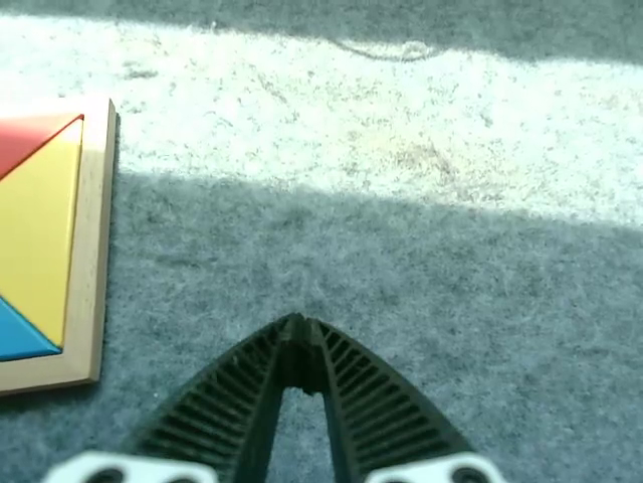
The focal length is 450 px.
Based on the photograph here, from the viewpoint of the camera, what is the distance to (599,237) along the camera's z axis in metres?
0.186

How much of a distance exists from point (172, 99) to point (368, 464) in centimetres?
18.3

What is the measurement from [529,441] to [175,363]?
0.405 feet

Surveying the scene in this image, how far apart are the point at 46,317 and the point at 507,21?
250 millimetres

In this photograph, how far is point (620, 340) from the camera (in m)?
0.168

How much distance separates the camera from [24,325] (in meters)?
0.152

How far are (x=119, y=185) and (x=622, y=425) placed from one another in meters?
0.208

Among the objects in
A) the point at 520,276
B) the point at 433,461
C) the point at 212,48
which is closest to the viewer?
the point at 433,461

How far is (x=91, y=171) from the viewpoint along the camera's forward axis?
0.587 ft

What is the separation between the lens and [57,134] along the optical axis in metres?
0.185

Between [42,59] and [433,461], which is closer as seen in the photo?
[433,461]

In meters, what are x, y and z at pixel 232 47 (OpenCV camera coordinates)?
(-0.049, -0.095, 0.222)

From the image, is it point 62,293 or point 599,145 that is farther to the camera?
point 599,145

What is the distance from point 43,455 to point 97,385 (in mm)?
25

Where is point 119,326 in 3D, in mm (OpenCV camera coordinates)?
(-77, 30, 163)

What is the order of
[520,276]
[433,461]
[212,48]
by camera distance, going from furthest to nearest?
[212,48] > [520,276] > [433,461]

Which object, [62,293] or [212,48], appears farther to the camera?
[212,48]

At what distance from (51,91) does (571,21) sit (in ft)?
0.858

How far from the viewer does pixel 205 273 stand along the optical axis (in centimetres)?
17.2

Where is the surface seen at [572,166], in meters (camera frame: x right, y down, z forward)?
(0.105, -0.033, 0.201)

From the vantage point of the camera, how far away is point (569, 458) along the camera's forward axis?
0.494ft

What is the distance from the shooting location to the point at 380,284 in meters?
0.174

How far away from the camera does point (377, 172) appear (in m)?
0.195
